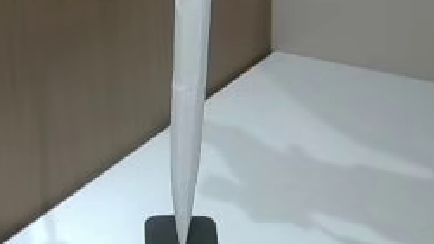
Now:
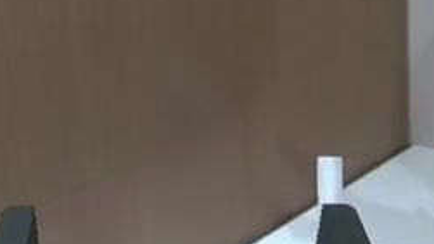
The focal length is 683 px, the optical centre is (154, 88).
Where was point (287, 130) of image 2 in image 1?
[152, 41]
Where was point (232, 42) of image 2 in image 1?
out of view
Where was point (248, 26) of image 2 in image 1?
out of view
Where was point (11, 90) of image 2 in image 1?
out of view
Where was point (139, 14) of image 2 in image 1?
out of view
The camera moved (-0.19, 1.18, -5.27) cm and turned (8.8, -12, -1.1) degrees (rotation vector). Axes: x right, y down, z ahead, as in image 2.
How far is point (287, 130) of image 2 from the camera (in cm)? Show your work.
In image 1: (152, 41)
Lens distortion: small
Corrected for the turn = (152, 41) rotated by (-8.8, 12, 1.1) degrees = (297, 148)
Parallax in y = 148 - 130 = 18 px
Pixels from centre = 148 - 88 = 60 px
Depth = (focal length * move down - pixels from centre * move ahead) / parallax = (683 * 1.18 - 60 * (-5.27)) / 18 = (805.94 - (-316.2)) / 18 = 1122.14 / 18 = 62.3 cm
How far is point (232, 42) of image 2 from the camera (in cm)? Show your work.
In image 1: out of view, so can't triangulate
Depth ~ 56.5 cm
